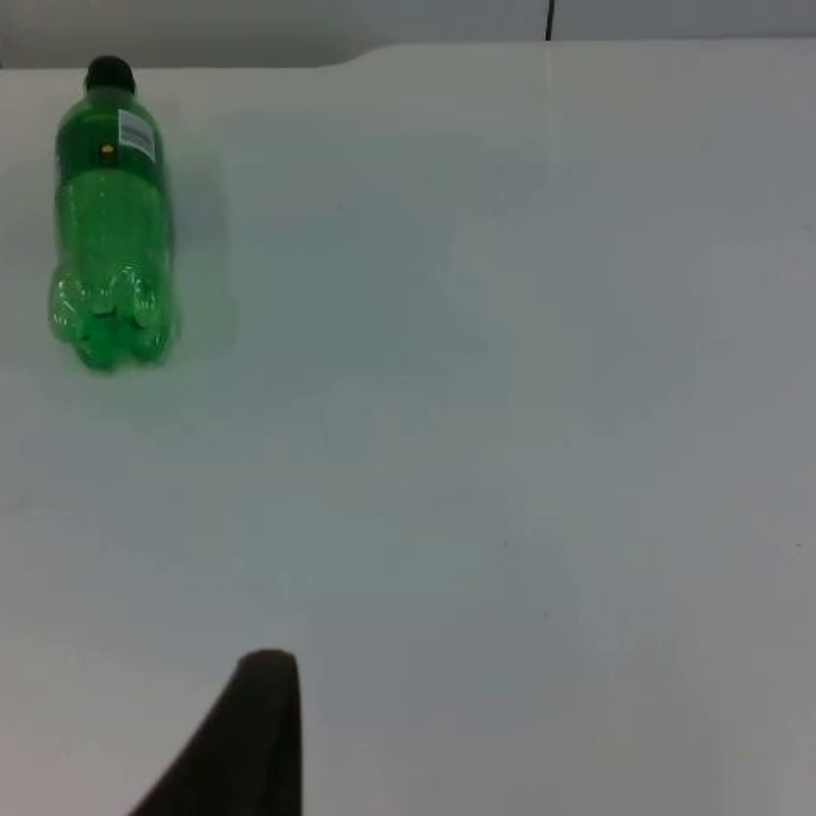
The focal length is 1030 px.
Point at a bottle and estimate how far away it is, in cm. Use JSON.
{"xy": [113, 301], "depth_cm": 51.4}
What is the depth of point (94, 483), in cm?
50.0
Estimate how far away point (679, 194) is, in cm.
62.3
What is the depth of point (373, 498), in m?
0.488
